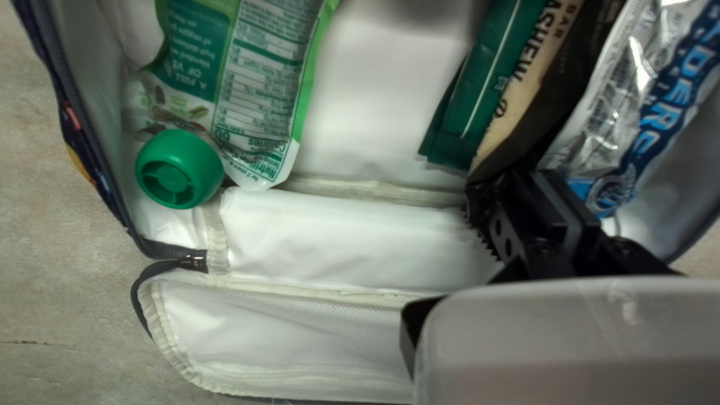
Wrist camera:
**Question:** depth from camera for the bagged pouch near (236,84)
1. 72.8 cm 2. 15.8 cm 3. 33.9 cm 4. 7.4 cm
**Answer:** 2

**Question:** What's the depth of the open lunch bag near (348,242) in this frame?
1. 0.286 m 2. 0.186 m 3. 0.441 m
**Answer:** 2

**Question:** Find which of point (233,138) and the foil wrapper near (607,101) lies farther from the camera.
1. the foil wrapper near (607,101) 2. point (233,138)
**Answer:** 2

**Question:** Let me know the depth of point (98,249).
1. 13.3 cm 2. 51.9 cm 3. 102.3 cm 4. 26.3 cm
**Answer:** 4

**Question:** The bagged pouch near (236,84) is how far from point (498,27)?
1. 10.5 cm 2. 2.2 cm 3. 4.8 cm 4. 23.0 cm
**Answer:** 1

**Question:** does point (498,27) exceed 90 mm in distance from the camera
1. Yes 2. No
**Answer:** 1

